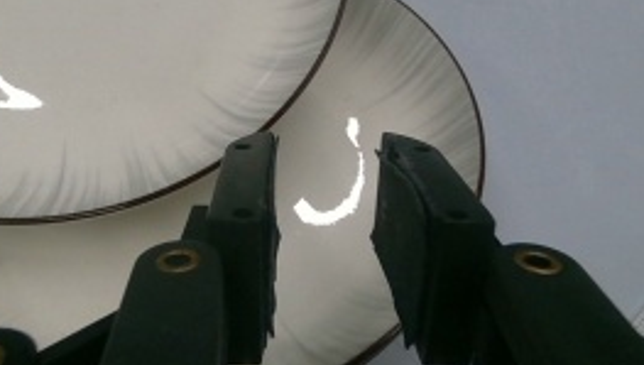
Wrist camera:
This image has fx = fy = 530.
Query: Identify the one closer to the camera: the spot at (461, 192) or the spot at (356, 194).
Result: The spot at (461, 192).
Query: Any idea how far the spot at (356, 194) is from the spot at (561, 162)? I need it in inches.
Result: Approx. 3.3 in.
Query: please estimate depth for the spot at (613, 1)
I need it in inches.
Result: Approx. 10.6 in.
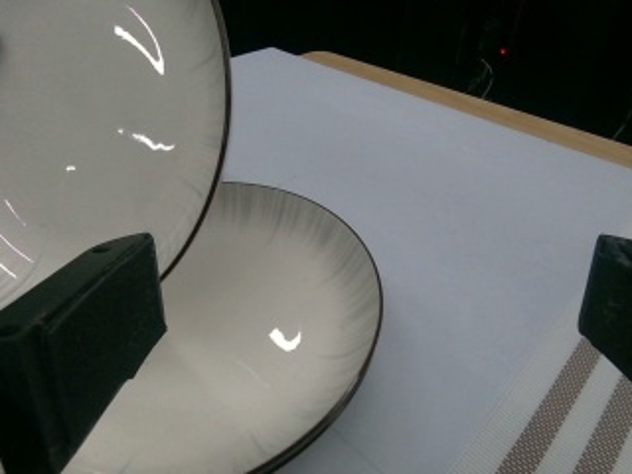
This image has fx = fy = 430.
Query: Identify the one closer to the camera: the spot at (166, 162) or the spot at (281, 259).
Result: The spot at (166, 162).
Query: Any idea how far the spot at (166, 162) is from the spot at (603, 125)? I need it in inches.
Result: Approx. 68.1 in.
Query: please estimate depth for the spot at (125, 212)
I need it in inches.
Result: Approx. 7.5 in.
